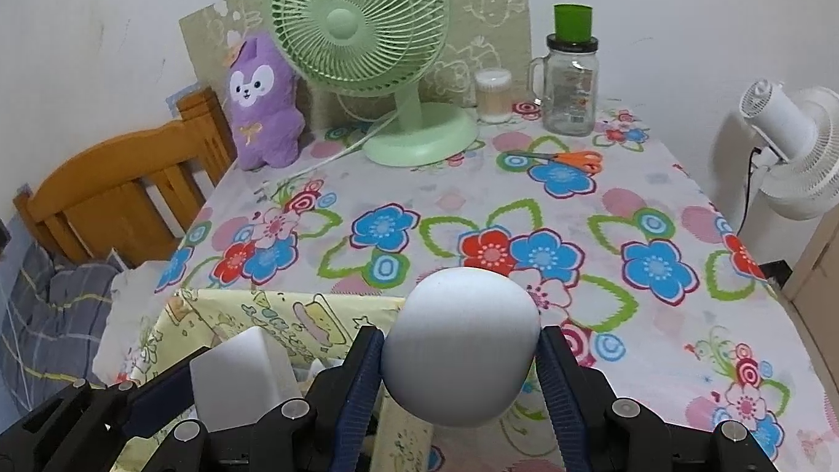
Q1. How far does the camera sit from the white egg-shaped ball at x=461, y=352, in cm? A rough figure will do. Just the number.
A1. 11

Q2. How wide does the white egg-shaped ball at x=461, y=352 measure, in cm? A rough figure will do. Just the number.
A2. 4

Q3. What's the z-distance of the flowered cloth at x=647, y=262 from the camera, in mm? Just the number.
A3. 332

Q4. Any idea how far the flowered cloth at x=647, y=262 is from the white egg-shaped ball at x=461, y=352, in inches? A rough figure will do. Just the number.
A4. 11

